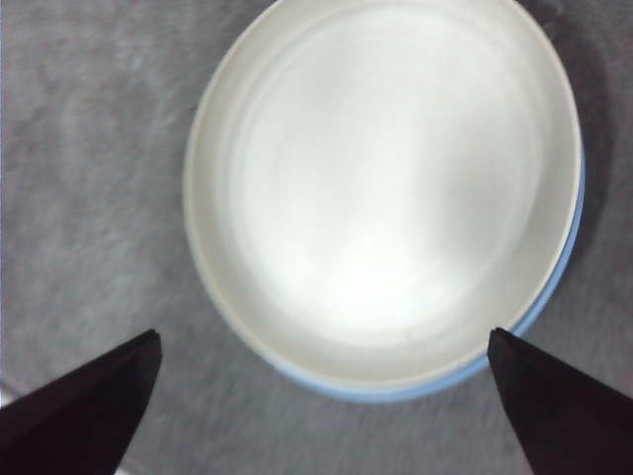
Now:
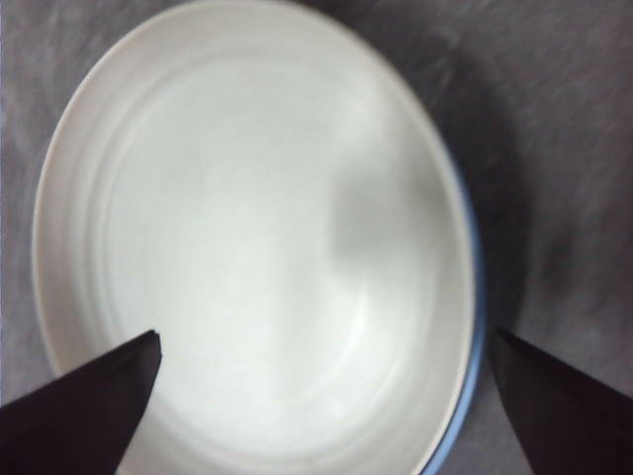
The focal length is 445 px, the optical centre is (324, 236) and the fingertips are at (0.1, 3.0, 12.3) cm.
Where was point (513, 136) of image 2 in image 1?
[605, 80]
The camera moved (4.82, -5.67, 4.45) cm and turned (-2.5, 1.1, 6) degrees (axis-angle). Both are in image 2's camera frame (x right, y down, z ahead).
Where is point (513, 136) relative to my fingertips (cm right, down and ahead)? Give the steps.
In image 1: (605, 80)
Lens distortion: small
With the camera's turn undone = (605, 80) rotated by (2.5, -1.1, -6) degrees = (579, 31)
Disparity in y = 31 - 136 = -105 px
Pixels from centre = 31 - 236 = -205 px
Depth = (focal length × move down - pixels from centre × move ahead) / disparity = (445 × (-5.67) - (-205) × 4.45) / (-105) = (-2523.15 - (-912.25)) / (-105) = -1610.9 / (-105) = 15.3 cm
Right of the camera = (x - centre x) × depth / focal length = (513 - 324) × 15.3 / 445 = 6.5 cm
Down from the camera = (y - centre y) × depth / focal length = (136 - 236) × 15.3 / 445 = -3.4 cm
Offset = (right, down, depth) - fingertips = (6.5, -3.4, 15.3) - (0.1, 3.0, 12.3) = (6.4, -6.4, 3.0) cm
If I closed now, would that point be between the fingertips? no
